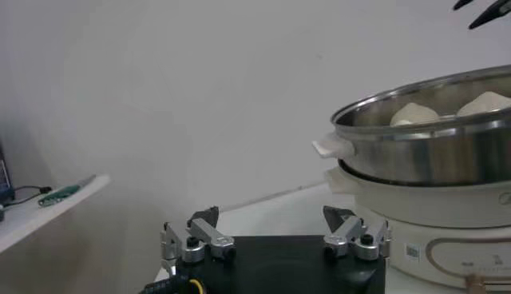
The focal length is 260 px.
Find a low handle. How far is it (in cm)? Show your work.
Pixel: (332, 146)
Opposite edges: (319, 155), (348, 140)
Size in the image = sqrt((348 - 319)^2 + (155 - 140)^2) = 33 px
Real size: about 4.4 cm
Distance from the camera = focal length * real size / size in the image = 260 * 4.4 / 33 = 34.7 cm
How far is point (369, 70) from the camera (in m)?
0.662
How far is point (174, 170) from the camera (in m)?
0.736
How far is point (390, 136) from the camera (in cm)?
29.6
